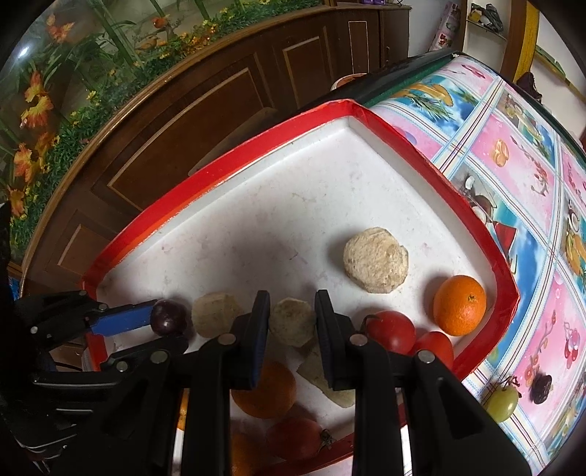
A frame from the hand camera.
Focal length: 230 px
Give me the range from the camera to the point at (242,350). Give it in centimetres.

Estimated at 7.5 cm.

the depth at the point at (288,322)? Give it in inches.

Roughly 4.2 in from the viewpoint.

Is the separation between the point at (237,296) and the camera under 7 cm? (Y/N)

N

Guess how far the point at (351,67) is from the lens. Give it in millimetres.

It's 946 mm away.

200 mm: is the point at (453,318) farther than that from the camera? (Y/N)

N

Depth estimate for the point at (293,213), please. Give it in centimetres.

Around 15.5 cm.

